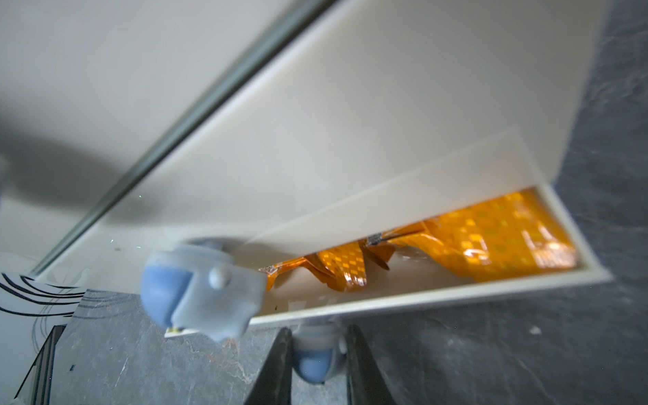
**Estimate depth: the spot at pixel 107,373. (Unit: inches)**
10.3 inches

**The spot at pixel 240,385 is how far from the camera? (Unit: inches)**
5.8 inches

**Straight-line distance, the spot at pixel 473,384 to the spot at pixel 544,381? (Unit: inches)**
0.8 inches

**Please tell me the depth of the spot at pixel 154,239 as seen from the camera. (Unit: inches)**
2.6 inches

**Where along the depth axis is the spot at pixel 473,384, counting from the camera? (Unit: inches)**
3.4 inches

**Report the point-to-point distance between the spot at pixel 522,371 and the spot at pixel 240,385. (Unit: inches)**
5.9 inches

**The spot at pixel 544,381 and the spot at pixel 281,325: which one is nearer to the camera?**
the spot at pixel 544,381

